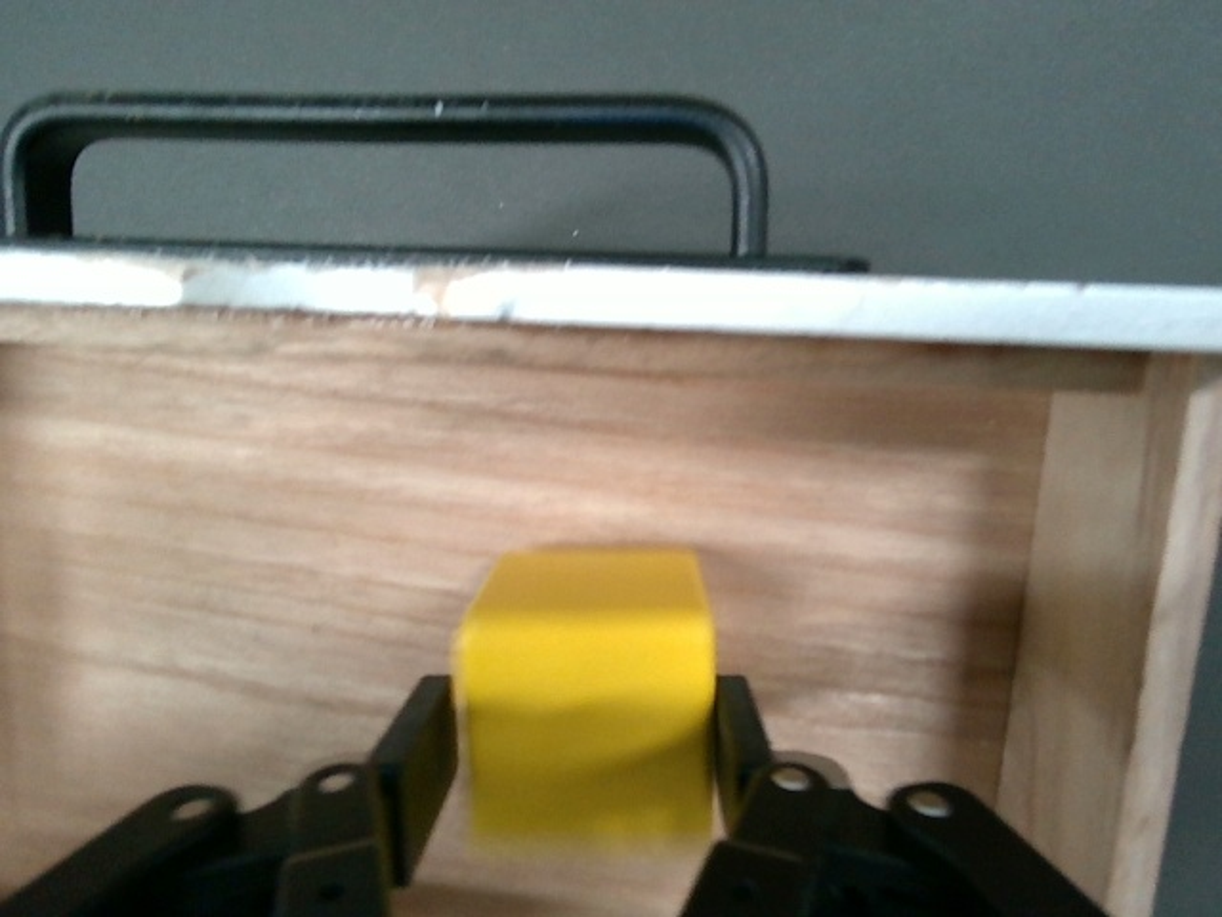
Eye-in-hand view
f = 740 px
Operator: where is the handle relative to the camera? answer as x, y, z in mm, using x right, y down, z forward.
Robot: [-118, -68, 153]
